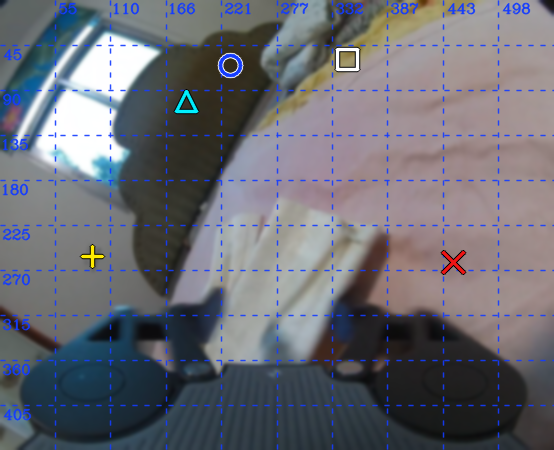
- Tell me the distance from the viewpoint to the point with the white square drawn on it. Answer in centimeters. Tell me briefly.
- About 37 centimeters.
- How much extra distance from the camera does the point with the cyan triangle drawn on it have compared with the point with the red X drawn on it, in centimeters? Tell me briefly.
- By about 133 centimeters.
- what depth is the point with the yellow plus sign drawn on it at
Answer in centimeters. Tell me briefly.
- Around 140 centimeters.
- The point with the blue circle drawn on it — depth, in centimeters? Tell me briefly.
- It's 150 centimeters away.
